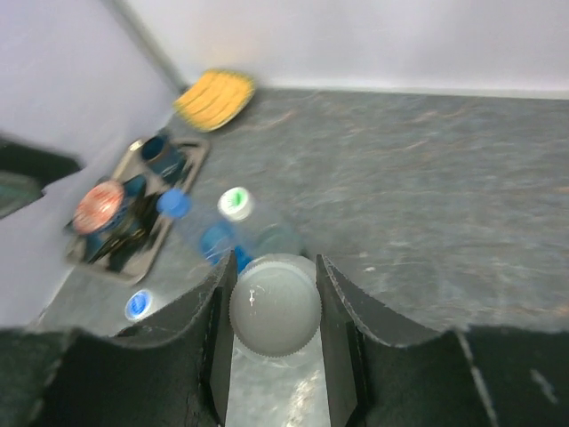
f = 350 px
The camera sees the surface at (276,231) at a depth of 16 inches.
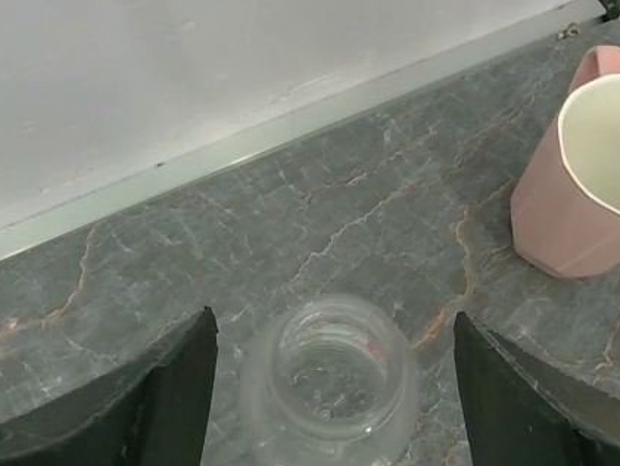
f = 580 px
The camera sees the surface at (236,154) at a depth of 16 inches.
